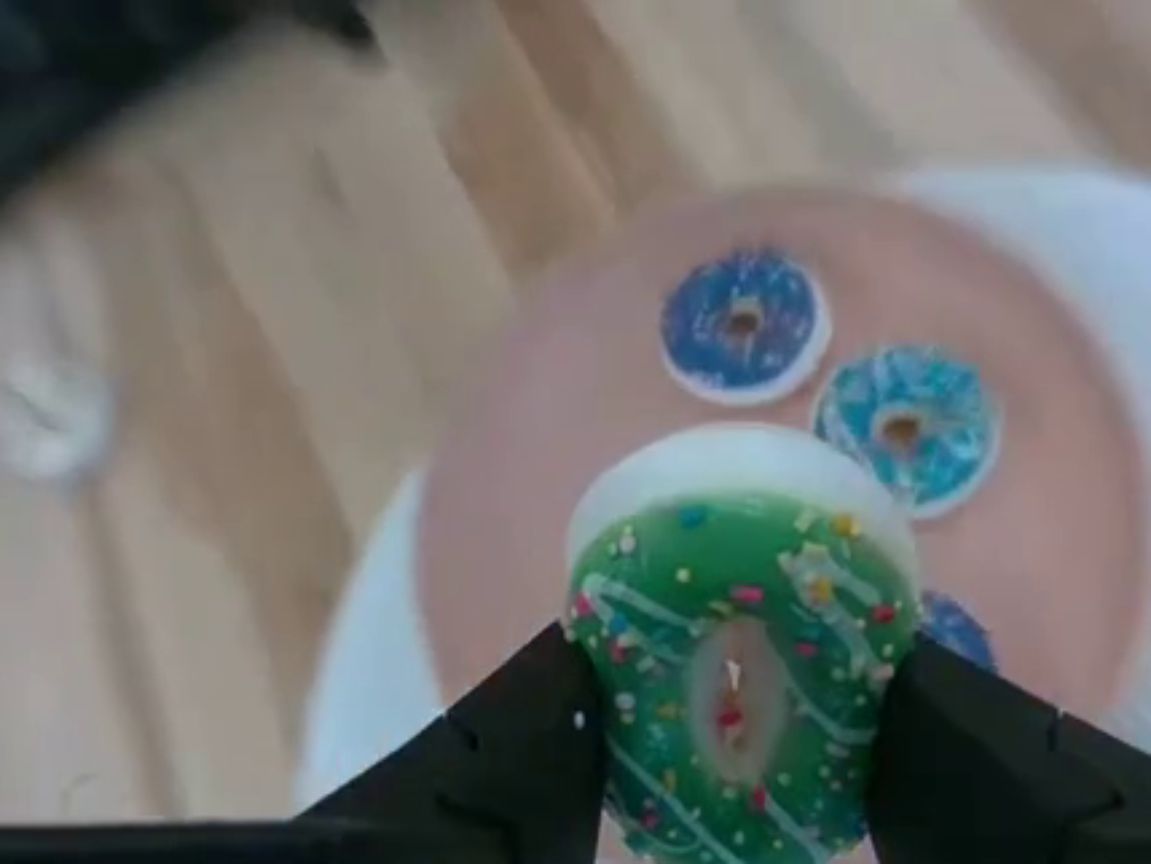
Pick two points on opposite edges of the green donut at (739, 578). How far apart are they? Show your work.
Real span ~ 3.2 cm
Endpoints: (580, 646), (877, 722)
Span in pixels = sqrt((877 - 580)**2 + (722 - 646)**2) = 307 px
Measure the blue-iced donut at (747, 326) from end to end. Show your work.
Real span ~ 5.0 cm
Endpoints: (661, 327), (830, 327)
Span in pixels = 830 - 661 = 169 px
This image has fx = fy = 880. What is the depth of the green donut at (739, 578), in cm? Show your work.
Distance = focal length * real span / span in pixels = 880 * 3.2 / 307 = 9.2 cm
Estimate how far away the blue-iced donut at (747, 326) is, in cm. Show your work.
Distance = focal length * real span / span in pixels = 880 * 5.0 / 169 = 26.0 cm
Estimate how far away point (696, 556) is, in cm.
8.7
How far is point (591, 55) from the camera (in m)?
0.324
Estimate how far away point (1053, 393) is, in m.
0.228
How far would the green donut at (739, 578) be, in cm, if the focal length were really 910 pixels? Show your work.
Distance = focal length * real span / span in pixels = 910 * 3.2 / 307 = 9.5 cm
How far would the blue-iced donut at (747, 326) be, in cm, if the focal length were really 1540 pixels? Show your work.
Distance = focal length * real span / span in pixels = 1540 * 5.0 / 169 = 45.6 cm
